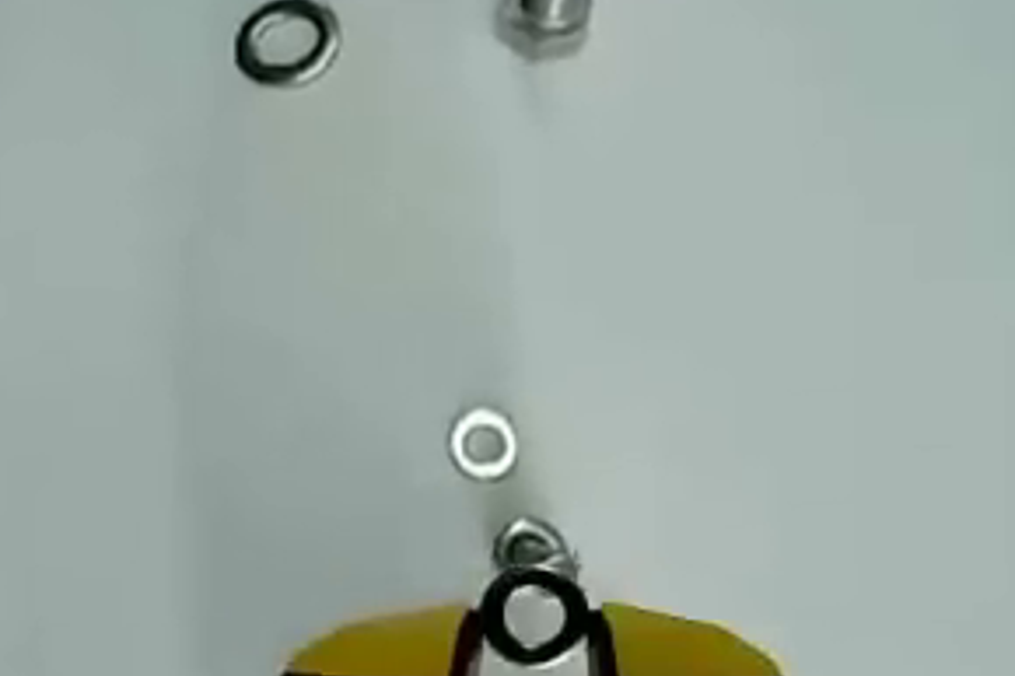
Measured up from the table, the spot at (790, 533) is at 0 millimeters.
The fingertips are 68 millimeters off the table.
